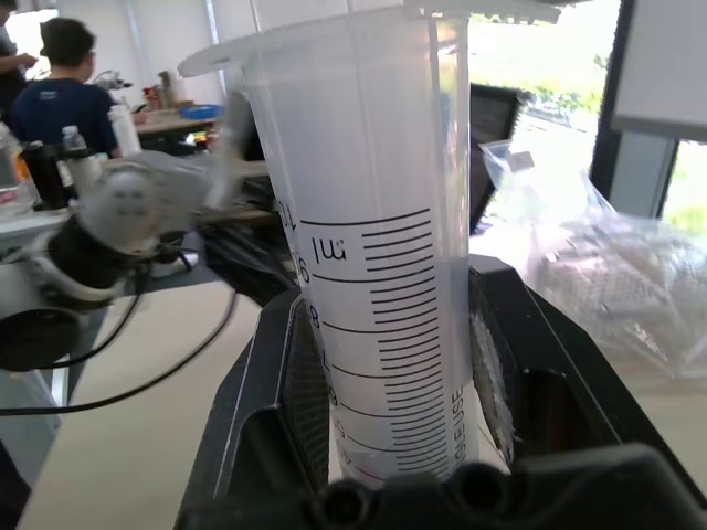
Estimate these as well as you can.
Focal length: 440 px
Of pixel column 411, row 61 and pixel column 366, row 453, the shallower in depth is pixel column 411, row 61.
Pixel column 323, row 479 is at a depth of 7.1 centimeters.
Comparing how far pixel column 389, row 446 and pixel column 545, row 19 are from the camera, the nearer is pixel column 545, row 19.
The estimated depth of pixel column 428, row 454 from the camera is 9.0 centimeters.
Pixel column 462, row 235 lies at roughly 7.7 centimeters from the camera.
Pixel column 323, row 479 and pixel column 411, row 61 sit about 6.7 centimeters from each other.
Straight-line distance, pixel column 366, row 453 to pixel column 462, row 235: 5.0 centimeters.
